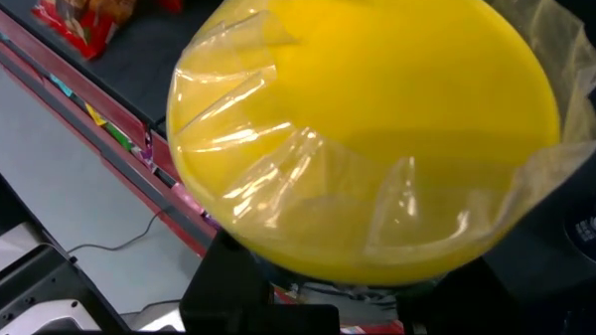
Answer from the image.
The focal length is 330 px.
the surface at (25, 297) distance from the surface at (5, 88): 1.69 m
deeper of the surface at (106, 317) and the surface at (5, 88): the surface at (5, 88)
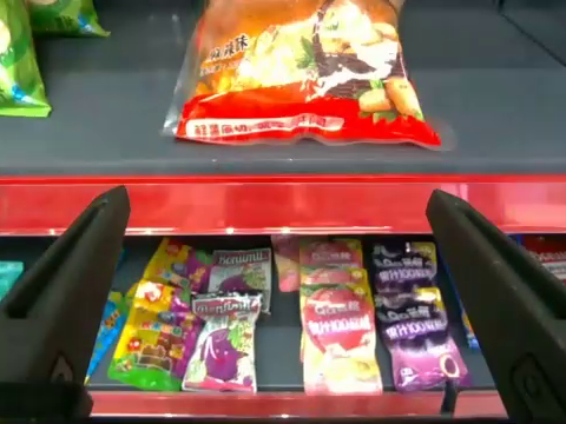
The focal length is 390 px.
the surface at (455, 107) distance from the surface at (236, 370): 0.42 m
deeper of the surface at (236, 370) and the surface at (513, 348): the surface at (236, 370)
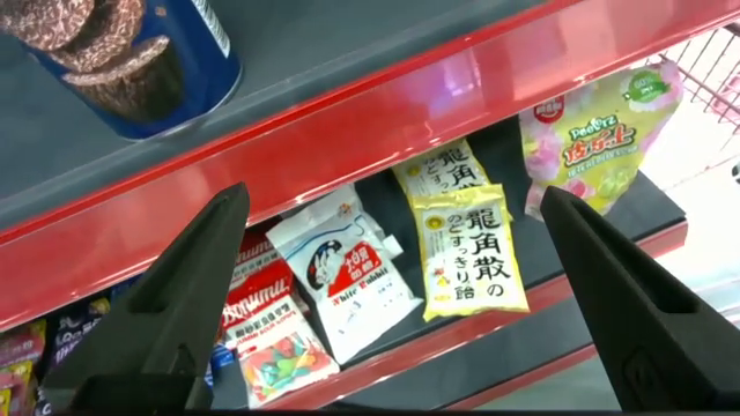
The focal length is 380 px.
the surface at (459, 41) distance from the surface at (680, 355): 0.13 m
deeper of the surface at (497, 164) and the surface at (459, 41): the surface at (497, 164)
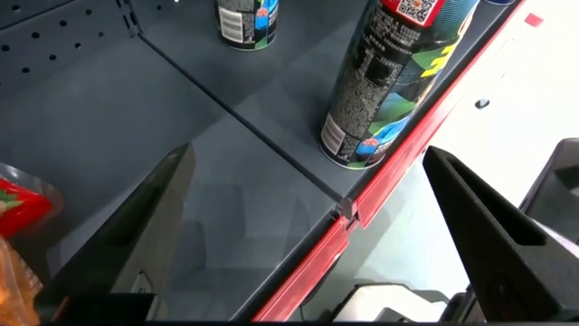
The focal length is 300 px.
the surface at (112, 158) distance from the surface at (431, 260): 1.09 m
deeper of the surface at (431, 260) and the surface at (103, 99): the surface at (431, 260)
